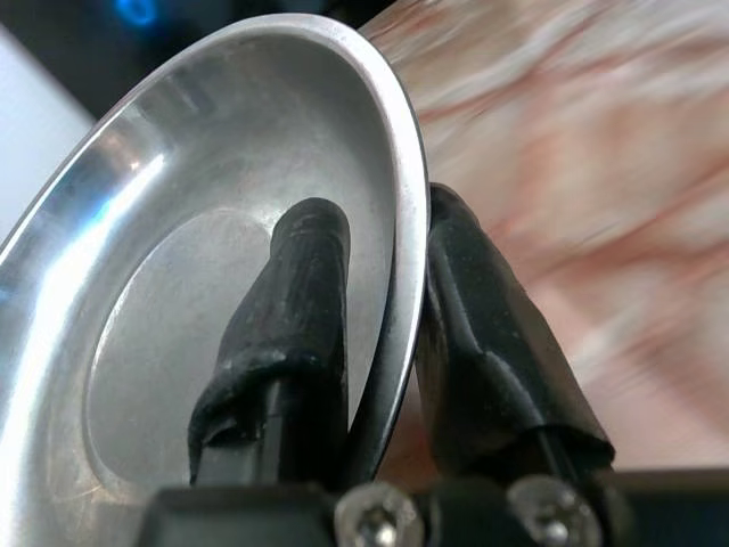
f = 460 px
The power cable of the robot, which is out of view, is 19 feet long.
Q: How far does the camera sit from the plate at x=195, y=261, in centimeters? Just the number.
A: 16.4
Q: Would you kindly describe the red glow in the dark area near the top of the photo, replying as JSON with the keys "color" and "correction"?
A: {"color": "blue", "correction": "The glow near the top is blue, not red."}
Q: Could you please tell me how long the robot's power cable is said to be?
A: The robot's power cable is said to be 19 feet long.
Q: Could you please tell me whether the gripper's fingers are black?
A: Yes, they are black.
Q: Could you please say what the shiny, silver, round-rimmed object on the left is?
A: It is a shallow metal bowl or dish.
